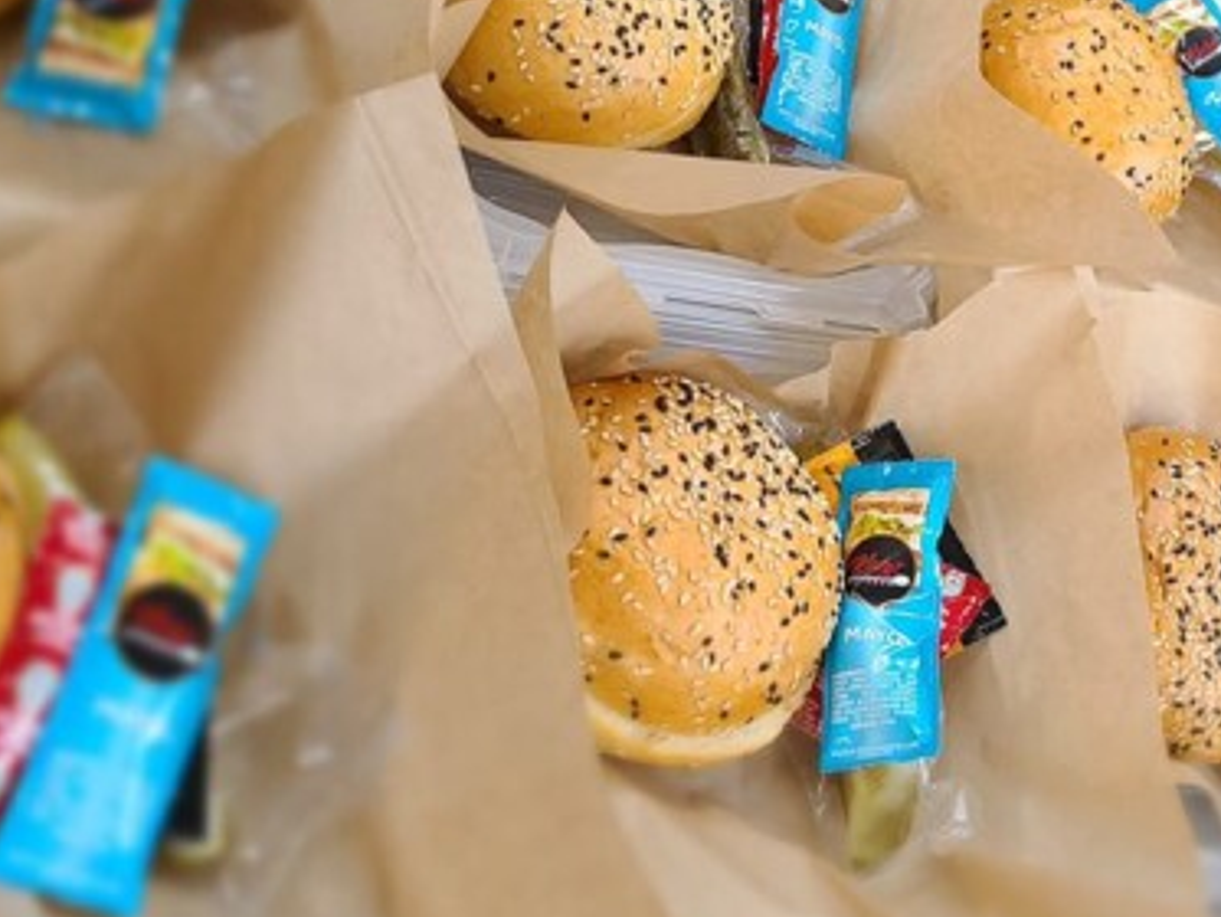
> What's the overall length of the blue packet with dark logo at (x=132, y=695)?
9.7 cm
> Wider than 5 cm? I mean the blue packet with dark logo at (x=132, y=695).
nope
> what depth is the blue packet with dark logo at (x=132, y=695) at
50.9 cm
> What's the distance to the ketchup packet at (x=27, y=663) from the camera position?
50.4 cm
